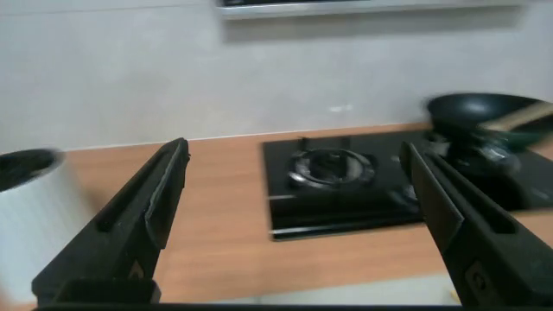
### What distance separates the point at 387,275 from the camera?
about 0.473 metres

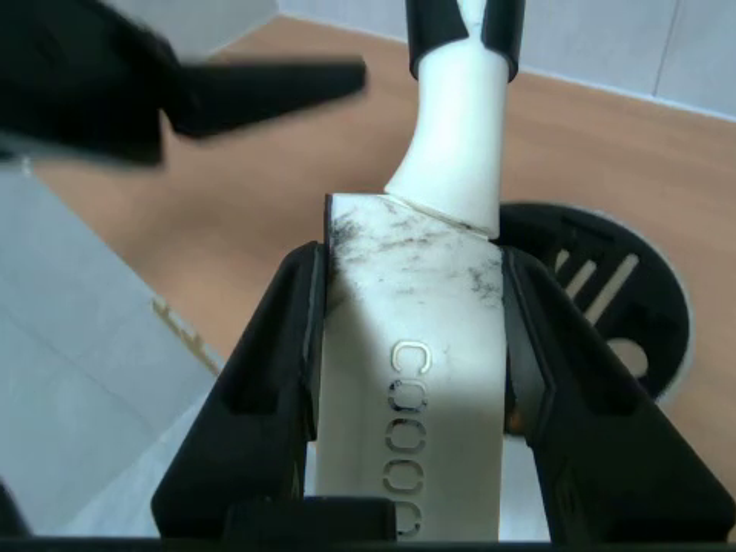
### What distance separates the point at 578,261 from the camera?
about 0.280 metres

